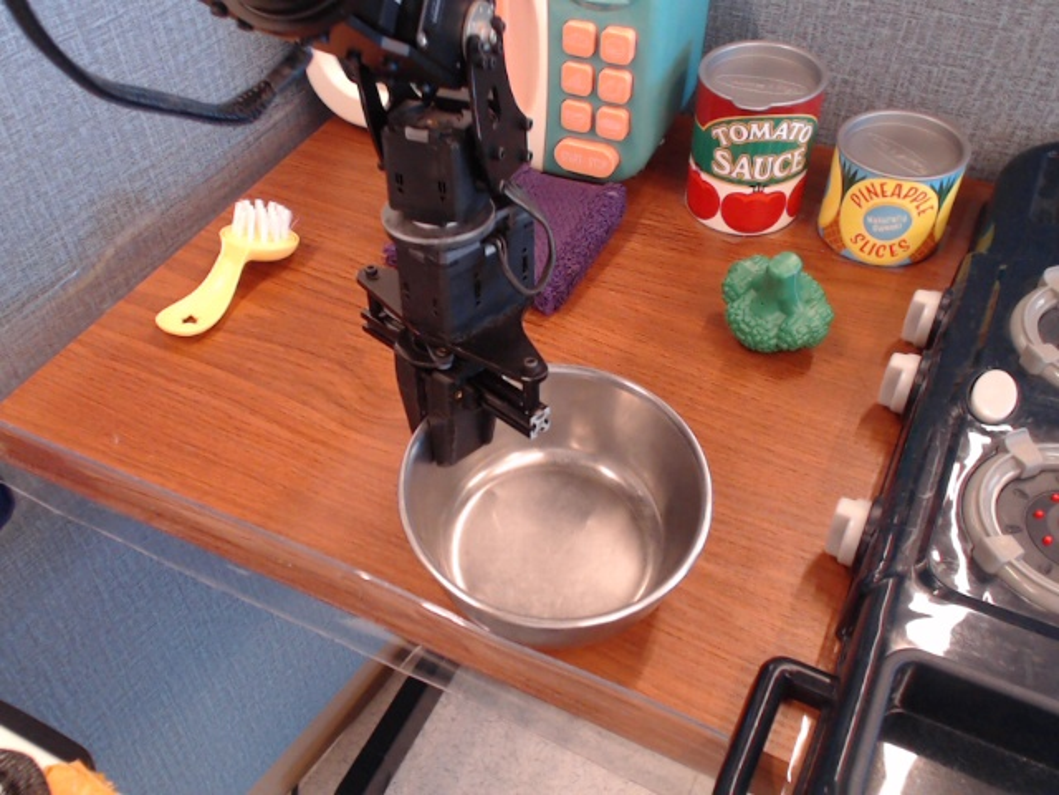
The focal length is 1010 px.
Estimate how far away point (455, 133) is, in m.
0.322
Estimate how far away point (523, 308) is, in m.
0.386
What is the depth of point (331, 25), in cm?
23.7
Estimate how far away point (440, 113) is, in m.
0.335
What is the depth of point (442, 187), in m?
0.333
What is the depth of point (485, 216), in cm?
34.9
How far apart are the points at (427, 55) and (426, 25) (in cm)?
0.8
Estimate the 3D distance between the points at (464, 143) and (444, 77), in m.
0.036
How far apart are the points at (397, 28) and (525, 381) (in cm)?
12.7
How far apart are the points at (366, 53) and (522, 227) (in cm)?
10.1
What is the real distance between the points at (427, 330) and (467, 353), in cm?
2.0
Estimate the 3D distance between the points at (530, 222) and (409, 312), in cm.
5.6
